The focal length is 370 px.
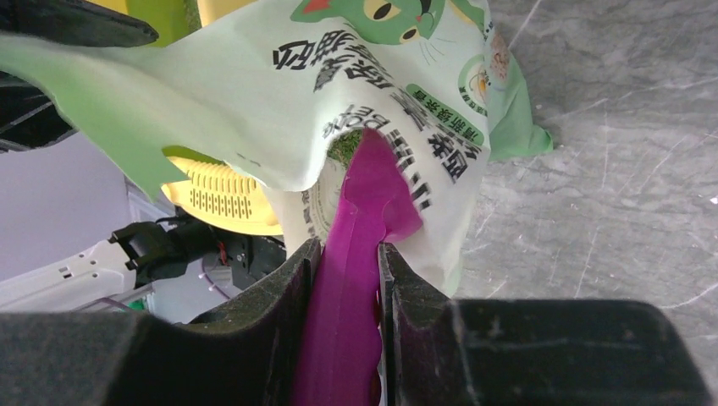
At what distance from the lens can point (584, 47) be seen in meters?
0.270

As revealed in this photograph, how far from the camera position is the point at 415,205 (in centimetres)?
15.9

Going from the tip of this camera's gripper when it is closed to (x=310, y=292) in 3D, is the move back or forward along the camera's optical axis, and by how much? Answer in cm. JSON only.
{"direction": "back", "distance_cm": 3.4}

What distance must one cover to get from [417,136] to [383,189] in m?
0.029

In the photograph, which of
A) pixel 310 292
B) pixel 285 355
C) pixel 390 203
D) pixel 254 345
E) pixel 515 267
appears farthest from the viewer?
pixel 515 267

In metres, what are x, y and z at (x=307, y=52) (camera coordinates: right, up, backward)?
(-0.033, 0.085, -0.210)

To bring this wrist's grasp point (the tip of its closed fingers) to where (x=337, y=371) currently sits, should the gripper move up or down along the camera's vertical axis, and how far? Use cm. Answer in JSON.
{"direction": "down", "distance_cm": 2.4}

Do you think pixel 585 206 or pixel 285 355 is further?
pixel 585 206

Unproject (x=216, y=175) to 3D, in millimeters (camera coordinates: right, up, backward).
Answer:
(-179, 31, -440)

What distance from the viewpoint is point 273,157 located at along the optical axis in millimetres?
172

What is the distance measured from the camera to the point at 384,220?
154 mm

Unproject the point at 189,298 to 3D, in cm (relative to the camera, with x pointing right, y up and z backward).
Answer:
(-36.3, -19.9, -75.1)

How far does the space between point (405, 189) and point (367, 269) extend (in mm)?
53

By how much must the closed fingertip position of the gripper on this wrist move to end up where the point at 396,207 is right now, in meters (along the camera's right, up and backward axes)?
(0.019, 0.016, -0.012)

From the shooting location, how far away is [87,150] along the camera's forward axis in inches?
27.44

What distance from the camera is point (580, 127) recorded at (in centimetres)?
28.6

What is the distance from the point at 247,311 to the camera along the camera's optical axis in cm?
7.8

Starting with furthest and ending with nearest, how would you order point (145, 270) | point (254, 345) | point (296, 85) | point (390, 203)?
point (145, 270), point (296, 85), point (390, 203), point (254, 345)

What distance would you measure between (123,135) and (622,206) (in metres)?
0.338

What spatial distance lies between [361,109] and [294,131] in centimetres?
3.6

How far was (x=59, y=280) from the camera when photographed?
441mm

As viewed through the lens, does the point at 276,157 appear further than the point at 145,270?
No

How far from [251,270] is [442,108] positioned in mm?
466

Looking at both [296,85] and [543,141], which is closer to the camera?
[296,85]

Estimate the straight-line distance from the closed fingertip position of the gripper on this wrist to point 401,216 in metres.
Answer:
0.027

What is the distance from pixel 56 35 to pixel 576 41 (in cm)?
33.4

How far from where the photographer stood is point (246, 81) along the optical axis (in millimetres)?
201
